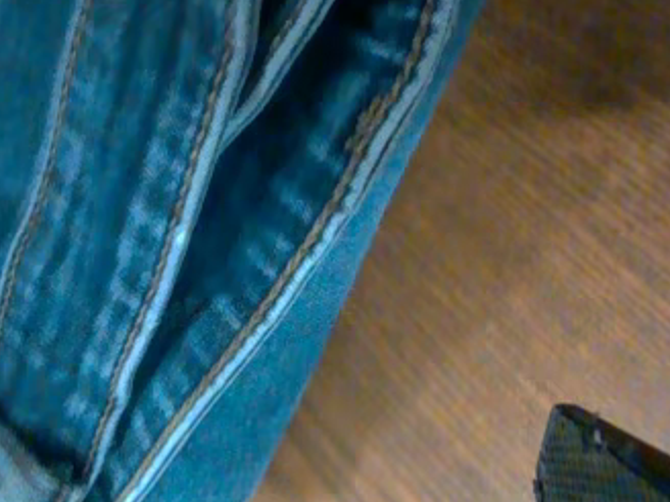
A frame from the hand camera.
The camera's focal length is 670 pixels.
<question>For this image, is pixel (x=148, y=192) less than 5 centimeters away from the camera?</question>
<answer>nope</answer>
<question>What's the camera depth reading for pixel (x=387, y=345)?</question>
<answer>16.4 centimeters</answer>
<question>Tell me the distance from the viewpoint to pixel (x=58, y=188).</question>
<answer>12.5 centimeters</answer>
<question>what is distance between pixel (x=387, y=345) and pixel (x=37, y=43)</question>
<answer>10.4 centimeters</answer>
